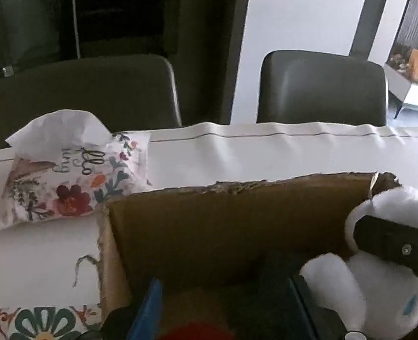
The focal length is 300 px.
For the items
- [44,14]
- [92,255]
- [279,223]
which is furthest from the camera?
[44,14]

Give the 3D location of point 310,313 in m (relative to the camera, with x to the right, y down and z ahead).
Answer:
(0.032, 0.045, 0.082)

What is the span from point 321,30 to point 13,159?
1.370 meters

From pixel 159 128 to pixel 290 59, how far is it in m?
0.298

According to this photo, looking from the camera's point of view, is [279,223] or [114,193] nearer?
[279,223]

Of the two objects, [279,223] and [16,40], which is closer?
[279,223]

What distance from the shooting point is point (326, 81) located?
1.958ft

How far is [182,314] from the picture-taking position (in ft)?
0.836

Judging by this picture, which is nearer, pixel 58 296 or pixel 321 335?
pixel 321 335

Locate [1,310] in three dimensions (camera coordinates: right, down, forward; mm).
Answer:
(-235, 146, 244)

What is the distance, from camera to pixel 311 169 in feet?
1.493

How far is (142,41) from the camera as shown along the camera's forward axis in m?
1.375

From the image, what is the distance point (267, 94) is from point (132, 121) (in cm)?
26.3

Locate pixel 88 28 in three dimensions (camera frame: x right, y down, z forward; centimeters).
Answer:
(-57.5, -68.7, 122.8)

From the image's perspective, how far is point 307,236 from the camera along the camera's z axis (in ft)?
0.820

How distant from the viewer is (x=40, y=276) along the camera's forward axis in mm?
284

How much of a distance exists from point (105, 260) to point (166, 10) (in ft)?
4.650

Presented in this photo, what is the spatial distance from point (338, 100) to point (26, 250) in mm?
652

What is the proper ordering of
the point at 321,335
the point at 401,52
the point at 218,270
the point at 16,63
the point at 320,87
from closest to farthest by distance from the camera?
the point at 321,335
the point at 218,270
the point at 320,87
the point at 16,63
the point at 401,52

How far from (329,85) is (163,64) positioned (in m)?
0.362

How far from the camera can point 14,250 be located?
0.303 m

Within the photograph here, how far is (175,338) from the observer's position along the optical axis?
0.193m

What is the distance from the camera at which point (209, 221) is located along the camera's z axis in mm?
208
